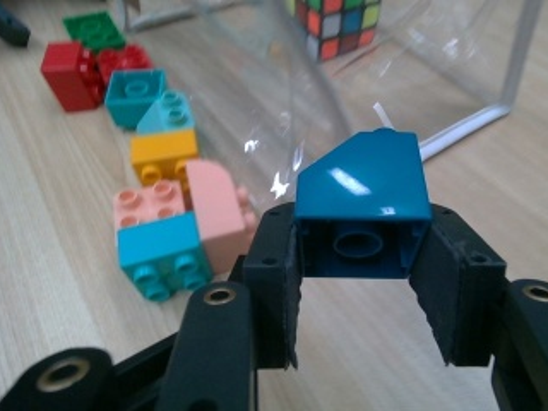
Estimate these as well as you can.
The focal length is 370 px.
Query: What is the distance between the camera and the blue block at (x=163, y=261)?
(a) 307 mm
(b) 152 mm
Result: b
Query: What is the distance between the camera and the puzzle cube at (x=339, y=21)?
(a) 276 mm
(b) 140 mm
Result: a
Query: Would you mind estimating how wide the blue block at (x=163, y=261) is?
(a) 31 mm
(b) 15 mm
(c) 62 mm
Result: a
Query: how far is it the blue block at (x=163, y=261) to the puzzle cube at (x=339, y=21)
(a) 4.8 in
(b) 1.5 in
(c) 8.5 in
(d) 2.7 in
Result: c
